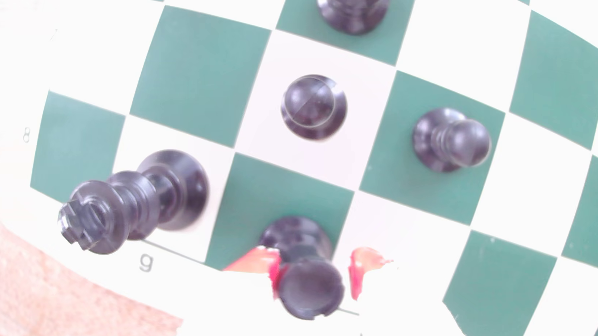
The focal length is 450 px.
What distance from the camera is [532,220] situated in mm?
123

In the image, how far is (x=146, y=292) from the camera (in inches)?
5.30

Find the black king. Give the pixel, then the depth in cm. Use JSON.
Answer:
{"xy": [132, 206], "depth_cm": 8.9}

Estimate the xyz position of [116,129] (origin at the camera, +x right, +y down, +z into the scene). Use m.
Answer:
(-0.057, -0.012, 0.130)

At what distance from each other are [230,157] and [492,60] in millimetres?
83

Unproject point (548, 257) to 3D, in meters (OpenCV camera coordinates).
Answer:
(0.082, 0.029, 0.124)

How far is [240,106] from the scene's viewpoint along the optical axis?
12.6cm

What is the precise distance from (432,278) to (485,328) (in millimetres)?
29

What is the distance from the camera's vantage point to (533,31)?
4.59 inches

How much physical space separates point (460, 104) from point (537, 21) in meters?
0.04

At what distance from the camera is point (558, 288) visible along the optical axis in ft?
0.41

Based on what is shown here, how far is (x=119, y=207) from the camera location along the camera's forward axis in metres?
0.08

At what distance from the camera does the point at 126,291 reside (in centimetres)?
13.5

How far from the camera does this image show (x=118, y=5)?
12.5 centimetres
